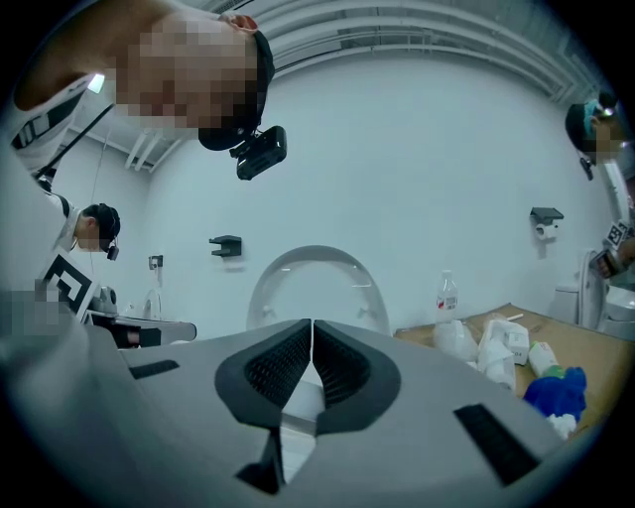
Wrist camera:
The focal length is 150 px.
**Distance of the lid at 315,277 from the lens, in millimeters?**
The depth is 389 millimeters.

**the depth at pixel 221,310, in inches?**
Approximately 30 inches.

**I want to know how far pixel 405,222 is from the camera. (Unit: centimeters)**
53 centimeters from the camera.

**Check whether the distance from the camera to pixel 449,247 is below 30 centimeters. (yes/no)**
No

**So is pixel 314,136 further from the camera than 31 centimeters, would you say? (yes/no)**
Yes

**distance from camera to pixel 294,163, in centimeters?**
About 71 centimeters from the camera.

